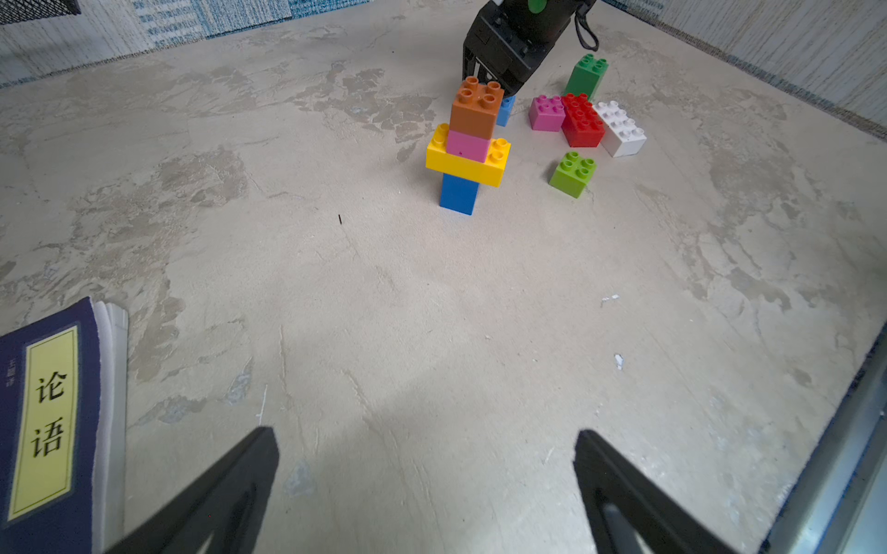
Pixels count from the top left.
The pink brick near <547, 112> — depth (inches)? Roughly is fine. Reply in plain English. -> Seen from the camera, the pink brick near <547, 112> lies at a depth of 14 in.
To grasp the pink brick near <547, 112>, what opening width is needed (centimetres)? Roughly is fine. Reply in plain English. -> Measured across, the pink brick near <547, 112> comes to 4 cm.
